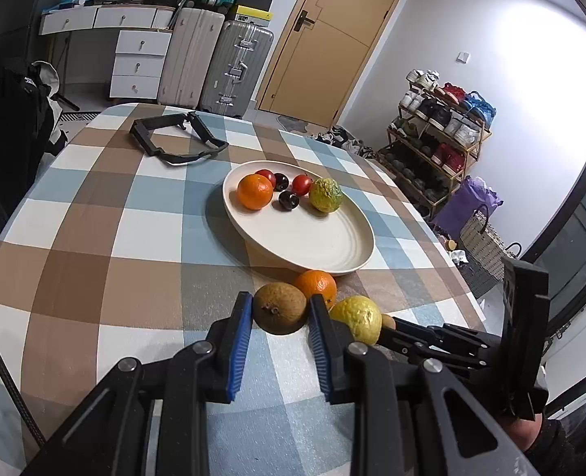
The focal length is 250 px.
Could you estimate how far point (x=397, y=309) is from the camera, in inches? Depth: 12.6 inches.
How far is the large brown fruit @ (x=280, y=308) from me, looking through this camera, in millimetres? Estimated at 117 millimetres.
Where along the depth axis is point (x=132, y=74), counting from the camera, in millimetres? 1259 millimetres.
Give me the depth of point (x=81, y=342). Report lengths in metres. 0.133 metres from the camera.
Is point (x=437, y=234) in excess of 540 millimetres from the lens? Yes
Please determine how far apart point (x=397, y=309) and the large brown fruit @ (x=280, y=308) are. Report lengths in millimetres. That's roughly 261 millimetres.
